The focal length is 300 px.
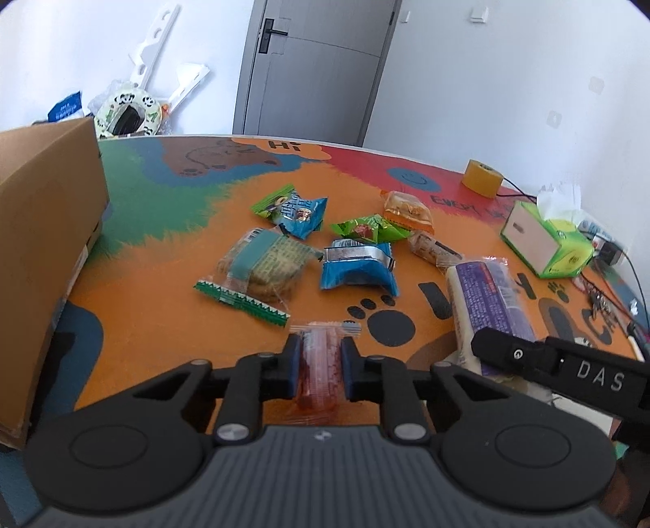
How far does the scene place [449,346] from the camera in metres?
0.196

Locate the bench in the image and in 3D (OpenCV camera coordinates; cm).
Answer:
[163,325], at (-9.5, 3.2, 16.1)

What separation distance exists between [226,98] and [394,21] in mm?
1159

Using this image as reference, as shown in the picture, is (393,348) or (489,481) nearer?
(489,481)

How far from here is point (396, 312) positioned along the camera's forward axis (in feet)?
0.697

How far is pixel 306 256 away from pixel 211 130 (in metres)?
1.781

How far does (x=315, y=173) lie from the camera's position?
1.264ft

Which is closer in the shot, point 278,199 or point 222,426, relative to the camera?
point 222,426

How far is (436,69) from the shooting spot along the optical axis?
1129 mm

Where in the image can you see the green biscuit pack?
[264,268]

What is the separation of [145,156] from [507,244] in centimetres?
51.4

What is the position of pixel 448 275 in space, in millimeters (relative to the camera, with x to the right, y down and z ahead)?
(93, 3, 209)

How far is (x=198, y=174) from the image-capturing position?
32.4cm

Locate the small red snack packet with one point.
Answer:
(320, 366)

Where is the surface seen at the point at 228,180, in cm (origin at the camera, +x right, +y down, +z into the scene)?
(-10.7, -10.4, 32.3)

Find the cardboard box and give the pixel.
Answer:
(45, 244)

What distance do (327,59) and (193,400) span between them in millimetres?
1951

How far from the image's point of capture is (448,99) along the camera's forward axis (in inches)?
42.76

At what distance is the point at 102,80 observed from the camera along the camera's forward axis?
1167 millimetres

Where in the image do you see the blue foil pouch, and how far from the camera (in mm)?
(358, 270), 207 mm

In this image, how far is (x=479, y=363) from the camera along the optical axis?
14.0 cm

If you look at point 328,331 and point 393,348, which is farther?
point 393,348
